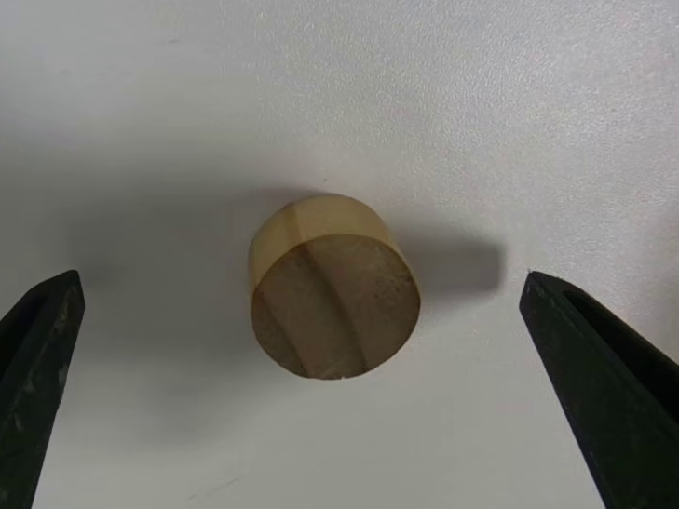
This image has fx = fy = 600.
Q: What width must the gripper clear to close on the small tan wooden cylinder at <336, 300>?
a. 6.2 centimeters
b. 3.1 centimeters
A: b. 3.1 centimeters
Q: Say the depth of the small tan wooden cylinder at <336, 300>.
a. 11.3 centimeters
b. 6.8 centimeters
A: a. 11.3 centimeters
